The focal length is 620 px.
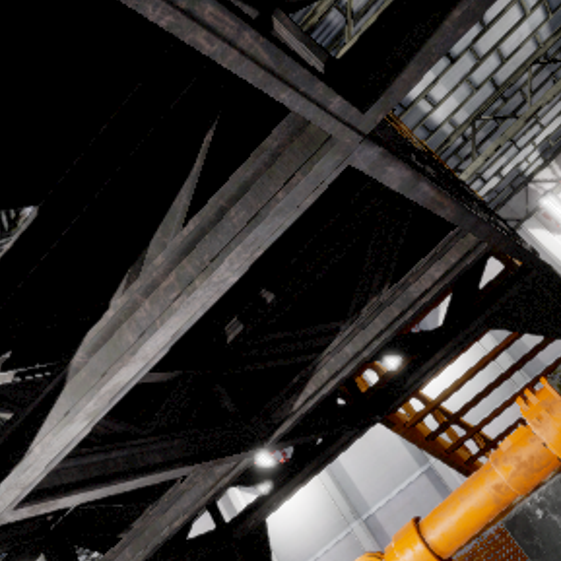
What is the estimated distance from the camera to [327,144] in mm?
1813

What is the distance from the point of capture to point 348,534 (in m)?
24.9

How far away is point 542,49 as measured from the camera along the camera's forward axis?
14999 millimetres

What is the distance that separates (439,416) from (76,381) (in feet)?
22.0

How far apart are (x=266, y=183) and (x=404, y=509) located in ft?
78.1

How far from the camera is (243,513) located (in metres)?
6.60

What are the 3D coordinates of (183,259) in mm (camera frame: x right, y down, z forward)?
(-333, -90, 2102)

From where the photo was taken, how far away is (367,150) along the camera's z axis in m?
1.94

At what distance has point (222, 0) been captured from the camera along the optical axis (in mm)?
1344

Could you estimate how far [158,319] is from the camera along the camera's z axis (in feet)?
6.84

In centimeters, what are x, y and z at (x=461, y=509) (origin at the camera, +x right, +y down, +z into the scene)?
(62, 76, 235)

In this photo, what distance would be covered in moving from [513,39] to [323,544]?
63.8ft

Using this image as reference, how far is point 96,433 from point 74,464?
0.85 feet

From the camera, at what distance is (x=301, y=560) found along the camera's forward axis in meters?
25.8

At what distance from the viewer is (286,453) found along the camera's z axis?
26.4 metres

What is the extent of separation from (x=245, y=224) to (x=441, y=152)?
598 inches

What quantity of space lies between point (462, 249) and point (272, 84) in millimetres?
2519

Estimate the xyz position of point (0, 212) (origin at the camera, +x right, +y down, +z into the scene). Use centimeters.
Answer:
(-110, -28, 238)
